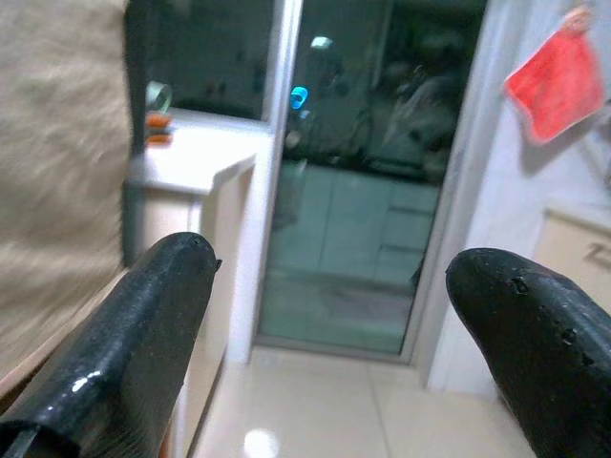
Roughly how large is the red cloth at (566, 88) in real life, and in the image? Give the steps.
Actual size ≈ 20.2 cm
Edge pixels: (540, 46), (585, 117)
Size in pixels = sqrt((585 - 540)^2 + (117 - 46)^2) = 84 px
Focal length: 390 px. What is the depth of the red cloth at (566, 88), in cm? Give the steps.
Depth = focal length * actual size / size in pixels = 390 * 20.2 / 84 = 93.8 cm
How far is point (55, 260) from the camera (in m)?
0.359
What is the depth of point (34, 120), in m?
0.308
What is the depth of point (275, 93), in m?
1.088
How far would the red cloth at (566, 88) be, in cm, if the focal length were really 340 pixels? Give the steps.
Depth = focal length * actual size / size in pixels = 340 * 20.2 / 84 = 81.8 cm
